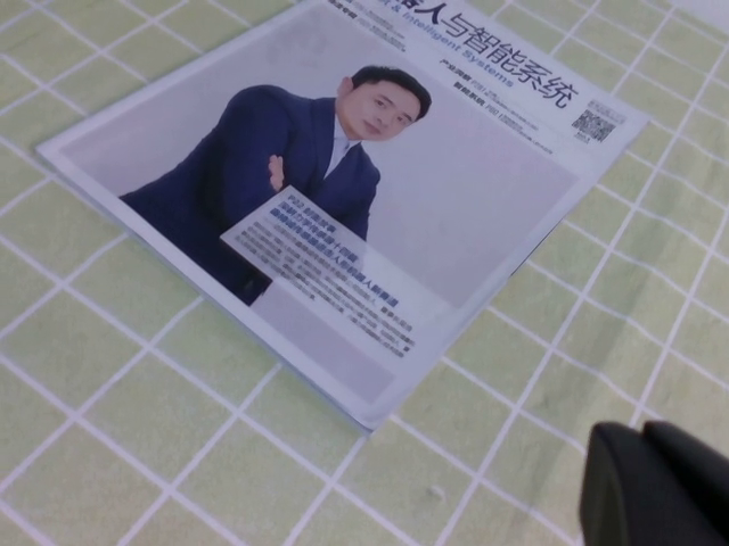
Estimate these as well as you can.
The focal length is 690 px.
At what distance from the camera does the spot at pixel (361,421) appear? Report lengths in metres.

0.297 metres

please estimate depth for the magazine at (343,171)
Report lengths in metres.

0.370 metres

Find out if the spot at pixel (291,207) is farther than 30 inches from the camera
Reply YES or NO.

NO

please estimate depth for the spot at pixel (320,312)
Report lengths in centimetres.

32.0 centimetres

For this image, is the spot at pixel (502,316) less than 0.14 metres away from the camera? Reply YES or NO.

NO

